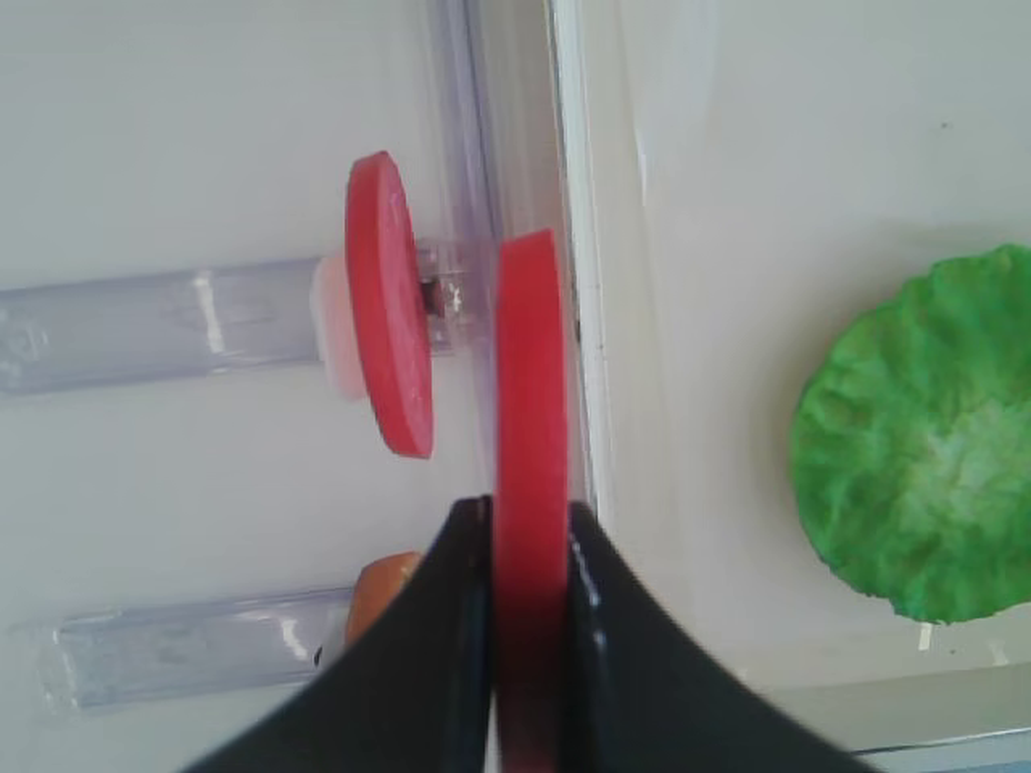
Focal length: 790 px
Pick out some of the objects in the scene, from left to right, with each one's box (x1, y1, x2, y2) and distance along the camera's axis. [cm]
1. clear plastic holder: [0, 243, 482, 395], 25.3 cm
2. white tray: [0, 0, 561, 773], 24.1 cm
3. clear plastic holder: [35, 588, 351, 715], 27.6 cm
4. white tray: [556, 0, 1031, 749], 24.7 cm
5. green toy lettuce: [789, 245, 1031, 623], 24.4 cm

